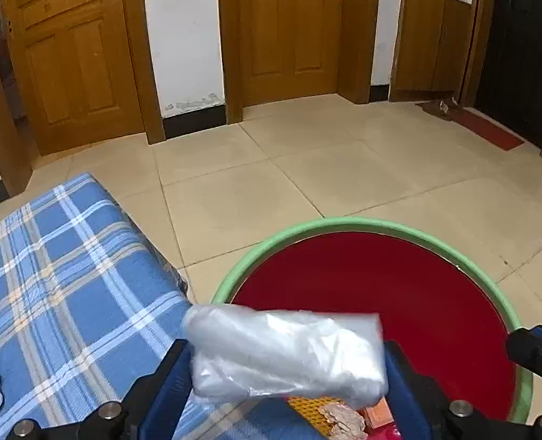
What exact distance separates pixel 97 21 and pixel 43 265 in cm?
174.2

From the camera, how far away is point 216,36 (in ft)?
4.839

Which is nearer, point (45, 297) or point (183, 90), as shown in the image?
point (45, 297)

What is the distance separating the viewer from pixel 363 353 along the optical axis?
97 millimetres

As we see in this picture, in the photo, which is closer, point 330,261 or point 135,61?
point 330,261

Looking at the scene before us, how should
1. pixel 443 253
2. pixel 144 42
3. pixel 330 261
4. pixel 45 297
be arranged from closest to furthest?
pixel 45 297 → pixel 443 253 → pixel 330 261 → pixel 144 42

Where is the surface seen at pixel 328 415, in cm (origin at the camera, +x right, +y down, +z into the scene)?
(6.8, 23.5, 33.9)

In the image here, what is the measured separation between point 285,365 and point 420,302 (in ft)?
0.800

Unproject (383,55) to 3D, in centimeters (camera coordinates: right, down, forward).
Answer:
(73.0, -113.4, 191.0)

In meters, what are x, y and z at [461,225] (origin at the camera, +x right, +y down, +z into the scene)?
(0.727, 0.002, 1.100)

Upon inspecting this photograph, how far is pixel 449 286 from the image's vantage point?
0.260 metres

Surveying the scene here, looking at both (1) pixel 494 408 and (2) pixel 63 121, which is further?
(2) pixel 63 121

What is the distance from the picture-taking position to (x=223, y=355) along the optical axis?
101mm

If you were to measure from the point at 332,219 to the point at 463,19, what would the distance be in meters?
2.604

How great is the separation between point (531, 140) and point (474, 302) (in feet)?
8.088

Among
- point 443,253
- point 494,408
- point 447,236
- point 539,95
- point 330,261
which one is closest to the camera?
point 494,408

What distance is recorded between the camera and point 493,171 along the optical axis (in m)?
1.436

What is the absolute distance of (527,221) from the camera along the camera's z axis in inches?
44.13

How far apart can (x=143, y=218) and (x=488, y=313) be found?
117.7 cm

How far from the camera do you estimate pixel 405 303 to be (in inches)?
11.98

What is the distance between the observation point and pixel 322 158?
1.477 m

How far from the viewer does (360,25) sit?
5.839 ft

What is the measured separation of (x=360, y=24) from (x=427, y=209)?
53.50 inches
